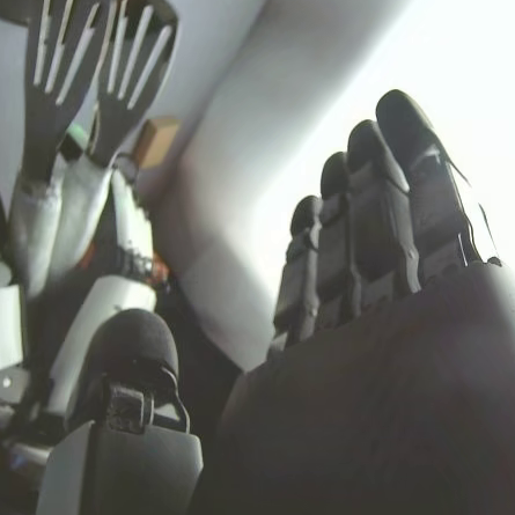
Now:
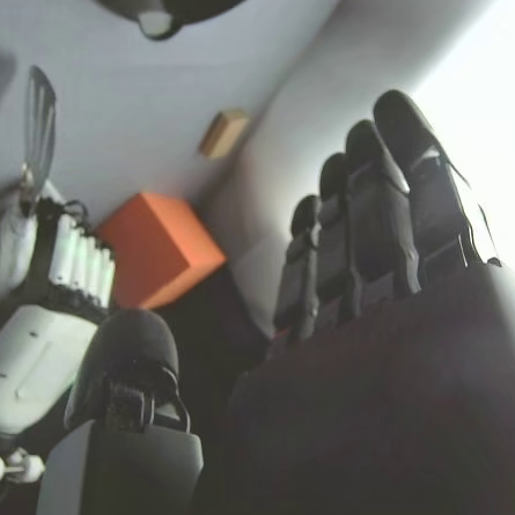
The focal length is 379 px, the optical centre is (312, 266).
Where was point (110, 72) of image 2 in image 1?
[9, 79]
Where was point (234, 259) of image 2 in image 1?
[182, 271]
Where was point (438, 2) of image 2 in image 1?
[359, 7]
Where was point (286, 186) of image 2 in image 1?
[228, 194]
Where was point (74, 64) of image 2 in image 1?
out of view
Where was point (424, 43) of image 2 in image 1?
[349, 47]
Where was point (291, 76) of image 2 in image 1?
[223, 83]
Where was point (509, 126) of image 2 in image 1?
[437, 127]
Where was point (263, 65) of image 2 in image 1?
[188, 71]
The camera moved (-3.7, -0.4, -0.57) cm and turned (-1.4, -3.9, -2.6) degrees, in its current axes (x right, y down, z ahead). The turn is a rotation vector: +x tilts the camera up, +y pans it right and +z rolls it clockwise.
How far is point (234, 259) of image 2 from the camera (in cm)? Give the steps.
Match in image 1: (182, 271)
Lens distortion: small
With the camera's turn undone = (182, 271) rotated by (1.4, 3.9, 2.6) degrees = (210, 257)
Shift in x = 210 − 234 = -24 px
Pixels from centre = 210 − 312 = -102 px
Depth = (focal length × move right − pixels from centre × move ahead) ÷ shift = (379 × (-3.7) − (-102) × (-0.57)) ÷ (-24) = (-1402.3 − 58.14) ÷ (-24) = -1460.44 ÷ (-24) = 60.9 cm
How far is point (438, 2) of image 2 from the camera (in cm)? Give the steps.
Match in image 1: (359, 7)
Lens distortion: small
With the camera's turn undone = (359, 7) rotated by (1.4, 3.9, 2.6) degrees = (399, -7)
Shift in x = 399 − 438 = -39 px
Pixels from centre = 399 − 312 = 87 px
Depth = (focal length × move right − pixels from centre × move ahead) ÷ shift = (379 × (-3.7) − 87 × (-0.57)) ÷ (-39) = (-1402.3 − (-49.59)) ÷ (-39) = -1352.71 ÷ (-39) = 34.7 cm
